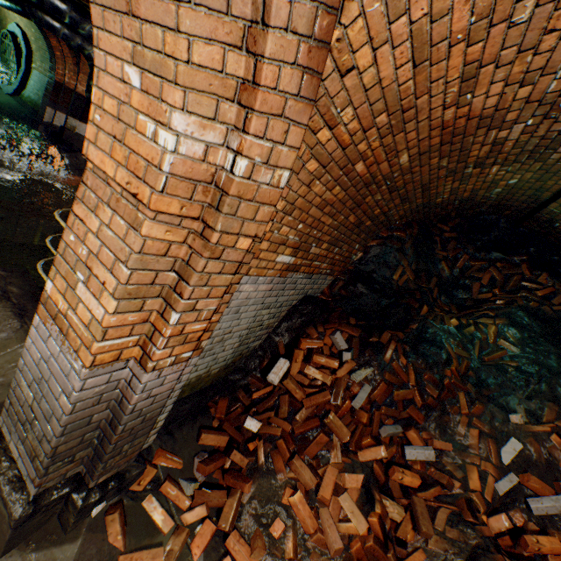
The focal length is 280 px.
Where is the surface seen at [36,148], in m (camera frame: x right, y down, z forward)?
(-9.42, -5.09, 10.82)

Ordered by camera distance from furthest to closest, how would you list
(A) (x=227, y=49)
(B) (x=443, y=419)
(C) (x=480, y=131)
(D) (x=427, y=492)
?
(B) (x=443, y=419) > (D) (x=427, y=492) > (C) (x=480, y=131) > (A) (x=227, y=49)

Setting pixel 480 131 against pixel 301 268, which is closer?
pixel 480 131

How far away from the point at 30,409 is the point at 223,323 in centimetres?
150

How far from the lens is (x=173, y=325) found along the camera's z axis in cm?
170

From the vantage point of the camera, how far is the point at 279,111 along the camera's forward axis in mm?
1334

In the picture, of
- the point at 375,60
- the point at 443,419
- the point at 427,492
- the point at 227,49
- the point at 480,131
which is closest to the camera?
the point at 227,49

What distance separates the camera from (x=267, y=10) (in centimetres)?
105

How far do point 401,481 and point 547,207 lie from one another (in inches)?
161

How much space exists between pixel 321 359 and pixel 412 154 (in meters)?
2.43

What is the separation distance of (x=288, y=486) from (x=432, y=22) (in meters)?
3.67

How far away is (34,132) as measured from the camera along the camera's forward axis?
1209 centimetres

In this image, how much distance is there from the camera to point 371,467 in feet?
10.3

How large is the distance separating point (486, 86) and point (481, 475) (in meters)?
3.73

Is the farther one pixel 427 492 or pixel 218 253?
pixel 427 492

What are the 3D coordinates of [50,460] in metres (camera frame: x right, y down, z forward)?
(-1.46, 1.14, 1.78)

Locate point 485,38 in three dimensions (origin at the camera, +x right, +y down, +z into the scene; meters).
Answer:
(1.12, -1.32, 1.53)

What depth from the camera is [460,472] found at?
3.15 m

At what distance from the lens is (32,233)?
40.0ft

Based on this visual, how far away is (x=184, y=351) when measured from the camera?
1.96m

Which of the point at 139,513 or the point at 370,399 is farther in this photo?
the point at 370,399

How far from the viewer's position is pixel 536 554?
2789 millimetres

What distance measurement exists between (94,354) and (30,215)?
14.3 metres
